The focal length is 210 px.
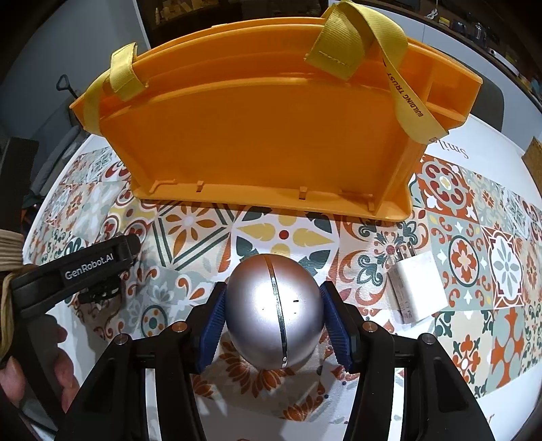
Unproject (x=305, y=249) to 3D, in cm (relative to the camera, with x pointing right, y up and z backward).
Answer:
(2.4, -1.3, -16.4)

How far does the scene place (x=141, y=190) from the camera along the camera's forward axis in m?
0.195

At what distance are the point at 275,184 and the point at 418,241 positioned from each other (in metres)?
0.139

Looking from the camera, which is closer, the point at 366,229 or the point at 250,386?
the point at 250,386

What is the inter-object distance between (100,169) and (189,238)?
28.3 centimetres

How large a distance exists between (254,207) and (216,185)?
0.131 ft

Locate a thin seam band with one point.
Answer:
(278, 305)

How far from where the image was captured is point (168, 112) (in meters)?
0.104

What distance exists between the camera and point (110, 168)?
0.261 m

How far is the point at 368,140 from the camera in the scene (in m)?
0.108

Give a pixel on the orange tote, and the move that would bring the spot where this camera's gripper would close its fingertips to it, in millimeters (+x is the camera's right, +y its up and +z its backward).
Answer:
[271, 135], offset (-3, 98, 8)

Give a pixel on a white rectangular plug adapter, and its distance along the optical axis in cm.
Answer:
(417, 288), 11.7 cm

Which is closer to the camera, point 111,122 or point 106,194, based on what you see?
point 111,122

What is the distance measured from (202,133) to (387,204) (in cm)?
15.5

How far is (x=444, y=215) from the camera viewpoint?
16.6 cm

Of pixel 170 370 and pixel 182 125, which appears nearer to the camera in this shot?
pixel 170 370

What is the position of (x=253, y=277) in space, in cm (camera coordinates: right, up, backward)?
(-1.0, -2.1, -10.0)

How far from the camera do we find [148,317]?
146mm

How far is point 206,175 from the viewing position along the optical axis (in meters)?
0.174

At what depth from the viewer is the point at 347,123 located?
100 millimetres
